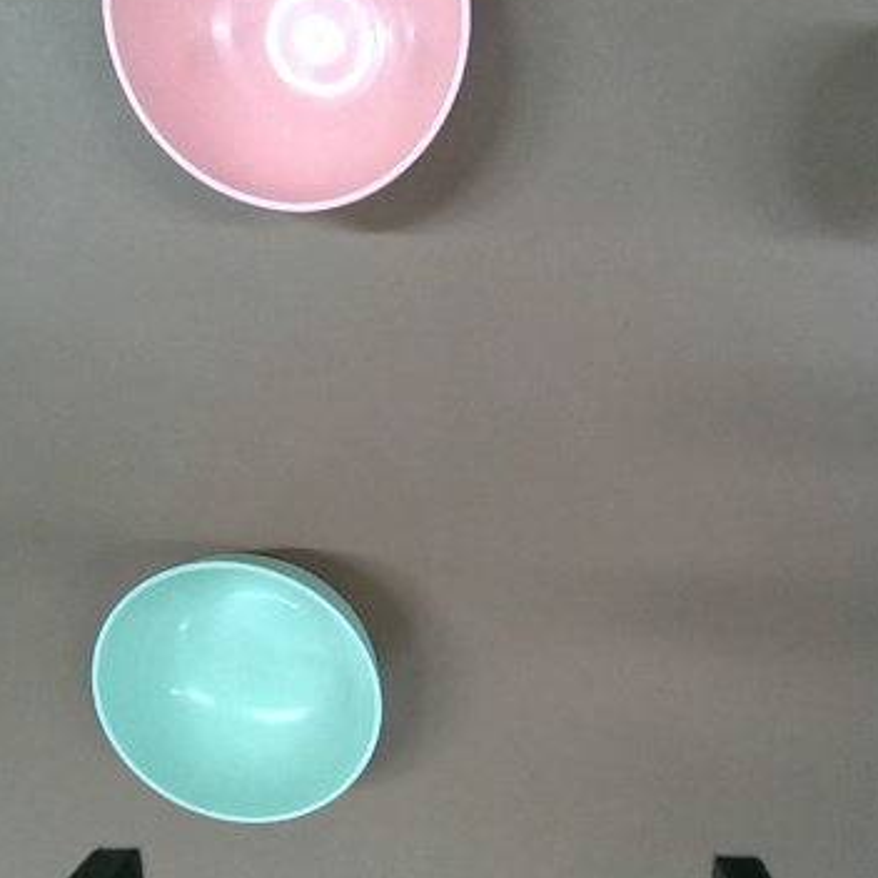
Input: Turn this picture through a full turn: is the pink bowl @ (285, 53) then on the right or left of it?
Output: left
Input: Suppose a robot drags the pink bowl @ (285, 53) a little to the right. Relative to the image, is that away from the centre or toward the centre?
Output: toward the centre
